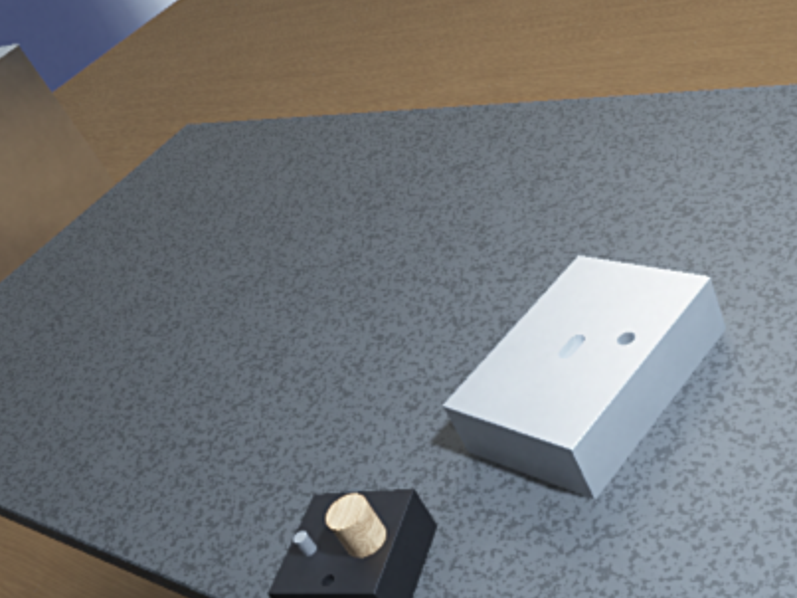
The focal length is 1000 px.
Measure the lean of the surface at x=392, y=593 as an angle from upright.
0 deg.
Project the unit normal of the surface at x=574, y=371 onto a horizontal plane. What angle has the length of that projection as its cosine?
90 deg.
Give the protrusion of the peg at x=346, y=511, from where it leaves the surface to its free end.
3.4 centimetres.
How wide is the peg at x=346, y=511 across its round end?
3.3 centimetres.
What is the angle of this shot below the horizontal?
31 deg.
